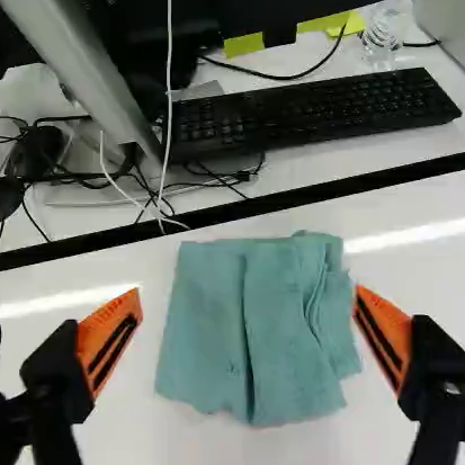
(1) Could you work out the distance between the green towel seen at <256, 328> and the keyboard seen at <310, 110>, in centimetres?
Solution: 31.9 centimetres
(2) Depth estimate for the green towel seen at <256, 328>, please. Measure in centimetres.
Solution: 29.0 centimetres
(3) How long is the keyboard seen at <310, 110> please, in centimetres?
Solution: 41.8 centimetres
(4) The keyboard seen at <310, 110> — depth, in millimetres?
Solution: 400 millimetres
